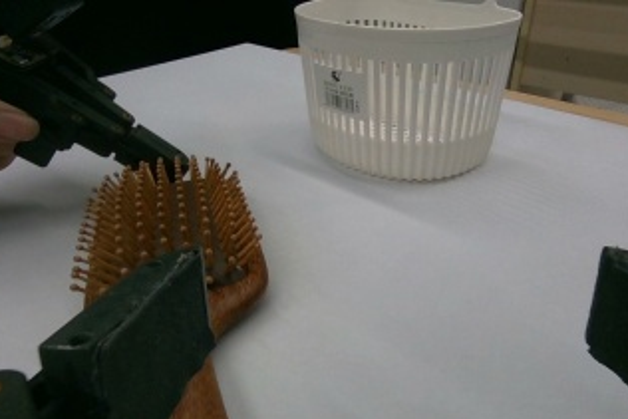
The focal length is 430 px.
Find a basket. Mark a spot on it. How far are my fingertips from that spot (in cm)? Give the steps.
Where the fingertips would meet: pixel (393, 263), depth ≈ 11.2 cm
Basket: pixel (408, 58), depth ≈ 25.2 cm
Forward = object depth - fingertip depth = 25.2 - 11.2 = 14.0 cm
Right of the fingertips ≈ 2.0 cm
Down from the fingertips ≈ -11.1 cm
Total distance = √(forward² + right² + down²) = √(14.0² + 2.0² + (-11.1)²) = 18.0 cm
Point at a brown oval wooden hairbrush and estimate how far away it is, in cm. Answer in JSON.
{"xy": [156, 213], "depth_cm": 22.5}
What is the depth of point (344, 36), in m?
0.259
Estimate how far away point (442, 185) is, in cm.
30.5
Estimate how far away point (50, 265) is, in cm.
23.7
